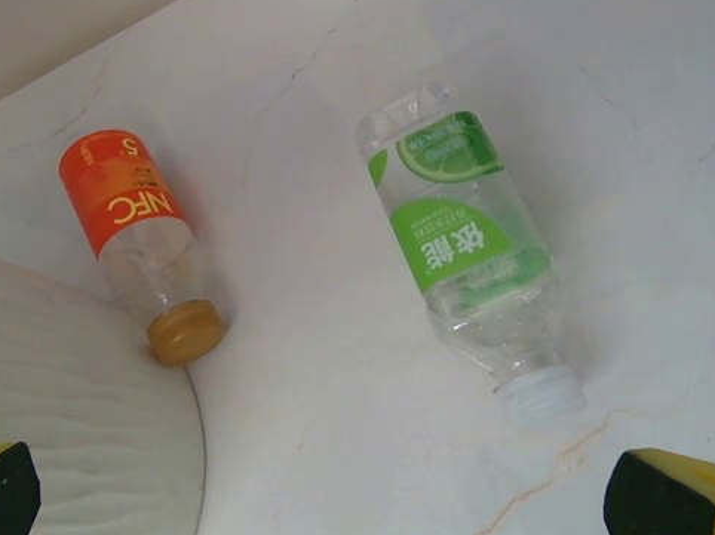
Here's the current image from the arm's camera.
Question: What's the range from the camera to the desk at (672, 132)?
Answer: Roughly 288 mm from the viewpoint.

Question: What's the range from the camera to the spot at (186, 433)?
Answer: Roughly 314 mm from the viewpoint.

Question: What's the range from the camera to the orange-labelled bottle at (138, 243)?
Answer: Roughly 322 mm from the viewpoint.

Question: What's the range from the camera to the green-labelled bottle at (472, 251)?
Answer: Roughly 248 mm from the viewpoint.

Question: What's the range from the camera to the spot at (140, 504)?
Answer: Roughly 268 mm from the viewpoint.

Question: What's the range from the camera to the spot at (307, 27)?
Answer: Roughly 386 mm from the viewpoint.

